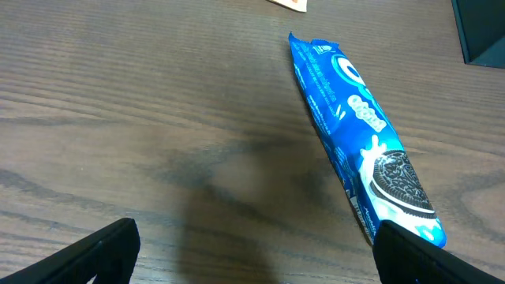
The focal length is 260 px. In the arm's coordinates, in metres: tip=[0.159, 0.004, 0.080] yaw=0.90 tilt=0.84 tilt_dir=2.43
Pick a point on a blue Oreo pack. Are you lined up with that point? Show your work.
Blue Oreo pack: pixel (360, 140)
Spot straight below the gripper: (246, 238)
Error right in the image: about 0.073 m
Error up in the image: about 0.061 m
Image right, in the arm's axes = (cos(yaw), sin(yaw)) = (cos(0.90), sin(0.90)) = (0.622, 0.783)
Image up, in the arm's axes = (-sin(yaw), cos(yaw)) = (-0.783, 0.622)
Move = error right * image right + error up * image up = 0.073 * (0.622, 0.783) + 0.061 * (-0.783, 0.622) = (-0.002, 0.095) m
New position = tip + move = (0.159, 0.004) + (-0.002, 0.095) = (0.157, 0.099) m
Length of the move = sqrt((-0.002)^2 + 0.095^2) = 0.095 m
Lined up (within 0.02 m)? 0.095 >= 0.02, so no
